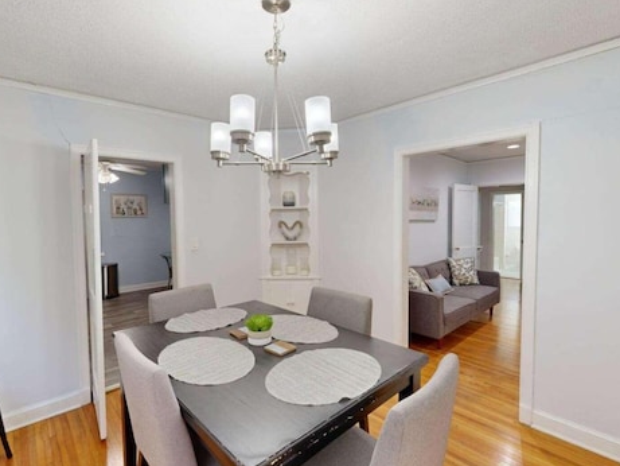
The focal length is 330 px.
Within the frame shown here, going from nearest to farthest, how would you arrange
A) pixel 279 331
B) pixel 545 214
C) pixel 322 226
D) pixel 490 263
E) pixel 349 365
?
pixel 349 365, pixel 279 331, pixel 545 214, pixel 322 226, pixel 490 263

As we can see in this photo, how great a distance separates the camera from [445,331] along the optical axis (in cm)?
348

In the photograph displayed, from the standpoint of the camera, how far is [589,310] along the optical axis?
2.08 m

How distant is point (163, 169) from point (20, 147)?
392cm

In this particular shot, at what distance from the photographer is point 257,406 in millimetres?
1126

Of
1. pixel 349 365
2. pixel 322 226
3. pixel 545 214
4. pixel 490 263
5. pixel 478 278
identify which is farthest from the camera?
pixel 490 263

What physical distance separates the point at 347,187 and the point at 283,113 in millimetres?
946

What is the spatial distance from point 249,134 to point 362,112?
6.28 ft

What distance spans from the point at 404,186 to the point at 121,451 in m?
2.80

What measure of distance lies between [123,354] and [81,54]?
169 cm

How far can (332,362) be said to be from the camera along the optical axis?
1438 mm

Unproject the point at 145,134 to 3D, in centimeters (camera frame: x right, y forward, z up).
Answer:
(-139, 263, 83)

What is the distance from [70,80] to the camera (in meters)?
2.05

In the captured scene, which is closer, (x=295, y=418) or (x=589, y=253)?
(x=295, y=418)

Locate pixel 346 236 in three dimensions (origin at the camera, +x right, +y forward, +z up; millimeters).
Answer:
(344, 3317, -32)

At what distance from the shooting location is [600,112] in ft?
6.53

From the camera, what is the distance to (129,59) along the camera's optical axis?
6.01 feet

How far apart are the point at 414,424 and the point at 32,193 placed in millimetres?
2637

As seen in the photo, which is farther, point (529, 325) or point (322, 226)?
point (322, 226)

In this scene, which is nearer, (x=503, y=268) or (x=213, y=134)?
(x=213, y=134)

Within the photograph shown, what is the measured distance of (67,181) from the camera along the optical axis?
2.26 metres

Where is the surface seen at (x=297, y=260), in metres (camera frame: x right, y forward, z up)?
(-0.16, 3.71, -0.31)

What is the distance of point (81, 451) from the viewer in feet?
6.15
